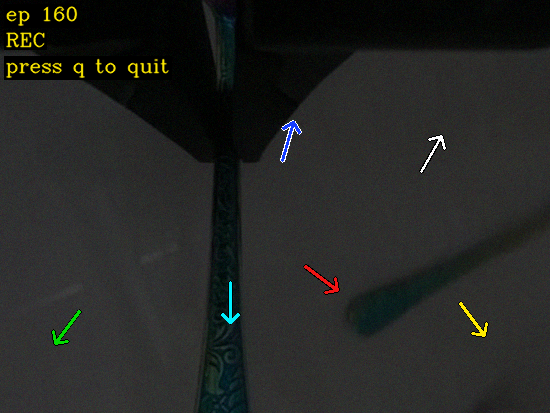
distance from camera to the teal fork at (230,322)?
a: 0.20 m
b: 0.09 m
b
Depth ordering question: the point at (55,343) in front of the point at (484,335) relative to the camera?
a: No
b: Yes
b
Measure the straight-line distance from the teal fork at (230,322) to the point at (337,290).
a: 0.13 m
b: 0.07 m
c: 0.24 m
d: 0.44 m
a
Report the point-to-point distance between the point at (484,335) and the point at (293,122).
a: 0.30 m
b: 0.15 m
b
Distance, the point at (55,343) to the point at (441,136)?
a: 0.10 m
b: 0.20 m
b
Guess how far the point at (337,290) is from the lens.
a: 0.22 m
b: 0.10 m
a
